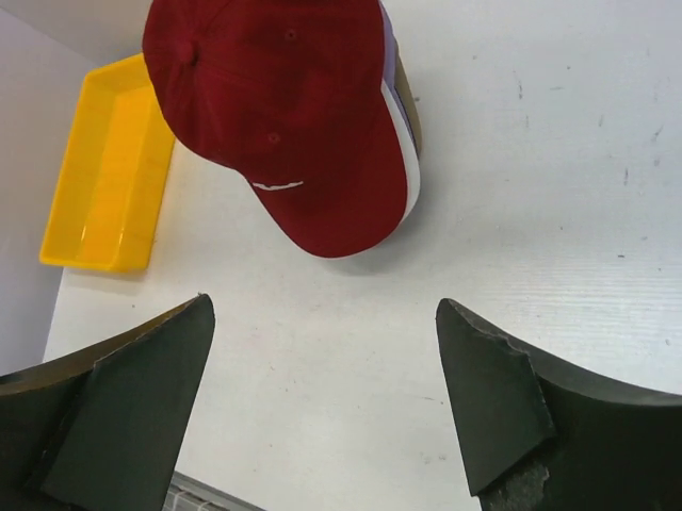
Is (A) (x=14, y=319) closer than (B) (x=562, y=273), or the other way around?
(B) (x=562, y=273)

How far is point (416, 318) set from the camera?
428 millimetres

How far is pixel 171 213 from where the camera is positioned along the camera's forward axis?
0.681m

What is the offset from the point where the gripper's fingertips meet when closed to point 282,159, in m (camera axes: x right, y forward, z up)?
(-0.038, 0.164, 0.094)

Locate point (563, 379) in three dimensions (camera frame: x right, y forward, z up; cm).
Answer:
(4.2, 7.8, -2.2)

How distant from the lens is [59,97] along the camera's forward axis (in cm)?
83.9

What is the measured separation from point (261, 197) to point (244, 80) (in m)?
0.143

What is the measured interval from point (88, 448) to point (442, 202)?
404 millimetres

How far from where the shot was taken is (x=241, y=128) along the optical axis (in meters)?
0.290

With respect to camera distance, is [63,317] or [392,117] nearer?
[392,117]

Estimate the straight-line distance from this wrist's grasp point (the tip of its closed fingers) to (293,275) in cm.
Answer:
37.6

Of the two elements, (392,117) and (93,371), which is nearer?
(93,371)

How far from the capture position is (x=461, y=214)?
425 millimetres

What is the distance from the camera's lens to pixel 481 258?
0.406m

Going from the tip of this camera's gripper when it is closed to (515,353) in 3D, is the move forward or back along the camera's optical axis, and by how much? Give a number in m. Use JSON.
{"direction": "back", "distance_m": 0.057}

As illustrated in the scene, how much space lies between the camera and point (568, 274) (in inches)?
14.32

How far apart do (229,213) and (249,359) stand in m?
0.214

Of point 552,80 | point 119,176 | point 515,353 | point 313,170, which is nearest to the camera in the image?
point 515,353

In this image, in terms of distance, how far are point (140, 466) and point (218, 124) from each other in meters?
0.243

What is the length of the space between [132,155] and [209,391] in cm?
47.3

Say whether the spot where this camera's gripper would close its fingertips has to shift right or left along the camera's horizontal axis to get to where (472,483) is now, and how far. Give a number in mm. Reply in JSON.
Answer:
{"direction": "right", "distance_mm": 41}

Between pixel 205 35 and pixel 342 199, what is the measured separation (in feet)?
0.539

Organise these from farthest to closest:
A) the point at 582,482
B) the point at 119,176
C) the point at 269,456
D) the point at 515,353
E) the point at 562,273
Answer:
the point at 119,176, the point at 269,456, the point at 562,273, the point at 515,353, the point at 582,482

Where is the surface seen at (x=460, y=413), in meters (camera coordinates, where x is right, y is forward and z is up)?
(0.035, 0.121, -0.044)

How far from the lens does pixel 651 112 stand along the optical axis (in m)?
0.356

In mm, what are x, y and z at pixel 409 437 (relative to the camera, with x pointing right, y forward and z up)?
(67, 406, -171)

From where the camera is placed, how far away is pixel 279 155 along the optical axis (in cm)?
31.0
